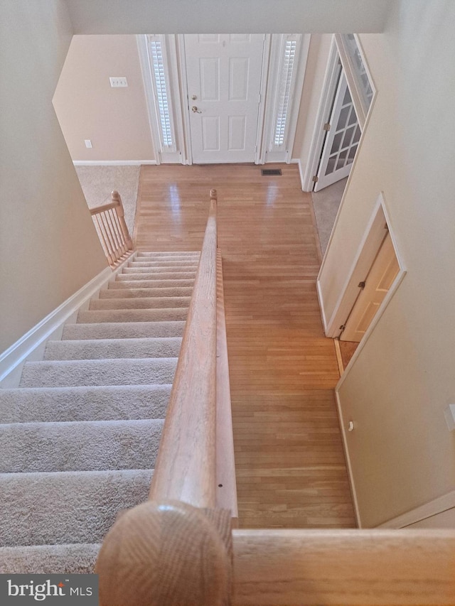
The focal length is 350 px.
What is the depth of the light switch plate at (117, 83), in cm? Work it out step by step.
Endpoints: (109, 82), (127, 82)
Physical span ~ 22.5 cm
Span in the image = 127 - 109 = 18 px
Distance = focal length * physical span / span in the image = 350 * 22.5 / 18 = 437.5 cm
